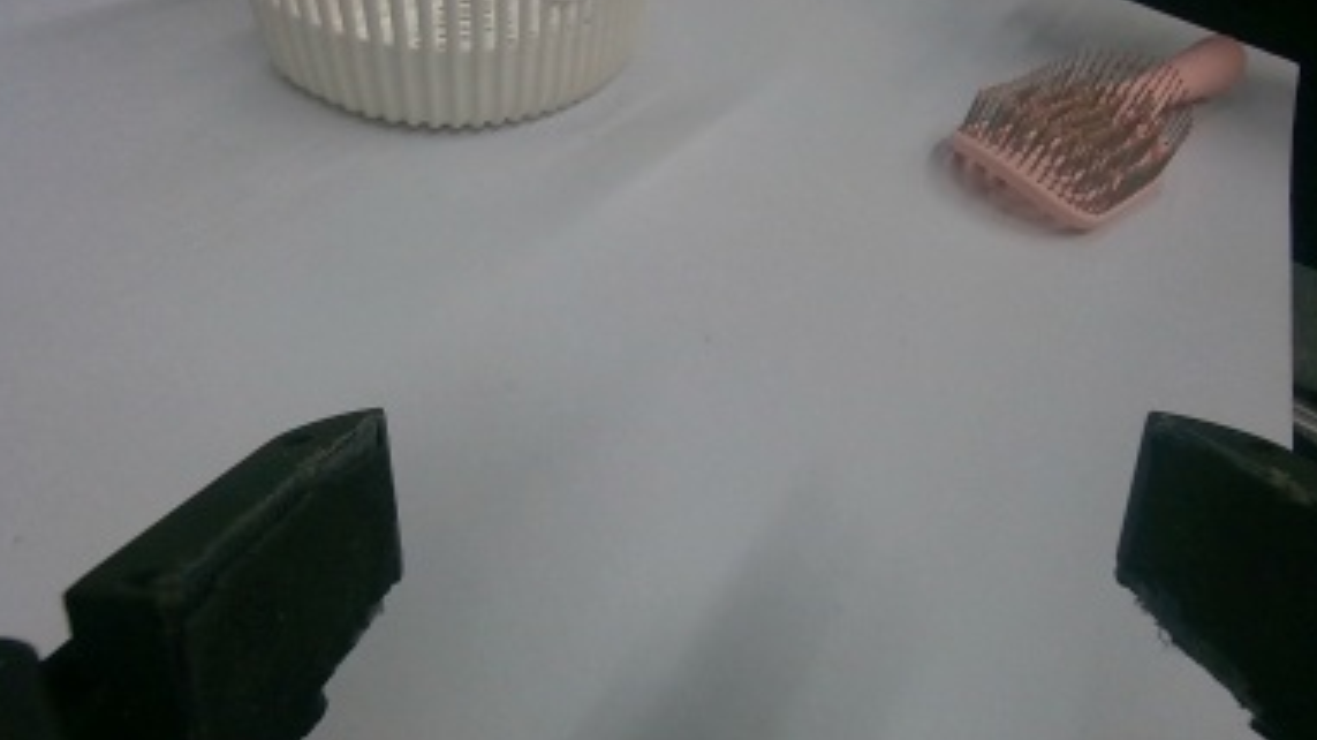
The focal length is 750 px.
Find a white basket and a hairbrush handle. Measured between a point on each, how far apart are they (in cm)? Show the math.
White basket: pixel (530, 32), depth ≈ 24.7 cm
Hairbrush handle: pixel (1208, 67), depth ≈ 38.1 cm
Gap in the image plane ≈ 32.1 cm
Depth gap = 38.1 − 24.7 = 13.4 cm
Straight-line distance = √(gap in the image plane² + depth gap²) = √(32.1² + 13.4²) = 34.8 cm
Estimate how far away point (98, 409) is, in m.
0.175
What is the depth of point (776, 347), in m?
0.227
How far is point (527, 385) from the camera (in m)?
0.201
